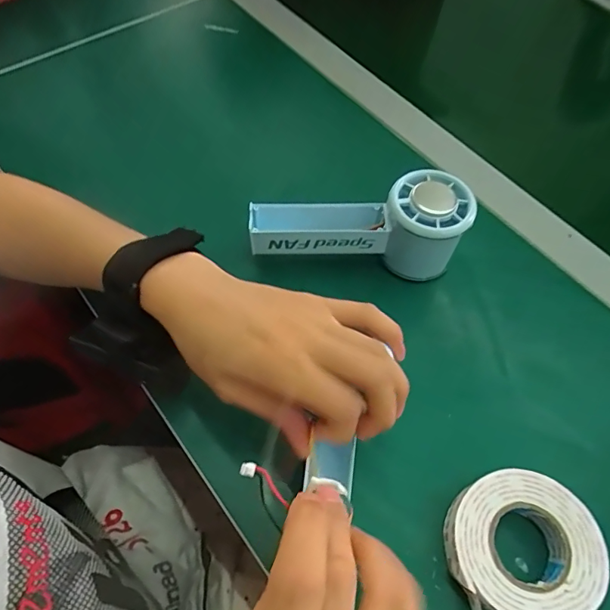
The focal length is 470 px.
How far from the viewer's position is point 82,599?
209 millimetres

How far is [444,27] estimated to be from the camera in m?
0.78

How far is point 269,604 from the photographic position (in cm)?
14.0

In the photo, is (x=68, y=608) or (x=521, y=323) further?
(x=521, y=323)

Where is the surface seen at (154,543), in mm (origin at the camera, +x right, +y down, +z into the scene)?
(-128, 204, 387)

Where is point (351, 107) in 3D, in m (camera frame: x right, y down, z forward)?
(0.043, -0.185, 0.450)

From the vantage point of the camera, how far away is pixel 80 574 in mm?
216

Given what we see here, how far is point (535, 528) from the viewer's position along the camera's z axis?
0.852ft

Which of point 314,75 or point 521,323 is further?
point 314,75

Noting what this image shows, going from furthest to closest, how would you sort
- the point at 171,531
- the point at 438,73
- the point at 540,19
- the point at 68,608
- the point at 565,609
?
the point at 438,73 → the point at 540,19 → the point at 171,531 → the point at 565,609 → the point at 68,608

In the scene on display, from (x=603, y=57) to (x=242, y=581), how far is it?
0.82 meters

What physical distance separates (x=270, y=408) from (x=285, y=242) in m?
0.14

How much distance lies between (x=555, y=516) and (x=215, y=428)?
0.20 meters

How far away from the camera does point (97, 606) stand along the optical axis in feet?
0.69

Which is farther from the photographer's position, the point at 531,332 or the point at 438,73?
the point at 438,73

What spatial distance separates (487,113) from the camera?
38.76 inches

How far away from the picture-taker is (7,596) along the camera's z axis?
0.19 metres

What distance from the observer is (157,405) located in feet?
0.96

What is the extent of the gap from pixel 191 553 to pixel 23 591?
0.791ft

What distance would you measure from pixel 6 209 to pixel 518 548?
0.37 metres

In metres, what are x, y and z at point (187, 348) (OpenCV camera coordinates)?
(-0.061, 0.023, 0.240)

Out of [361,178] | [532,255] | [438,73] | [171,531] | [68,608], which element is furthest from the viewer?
[438,73]

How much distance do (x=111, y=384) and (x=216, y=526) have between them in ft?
1.55
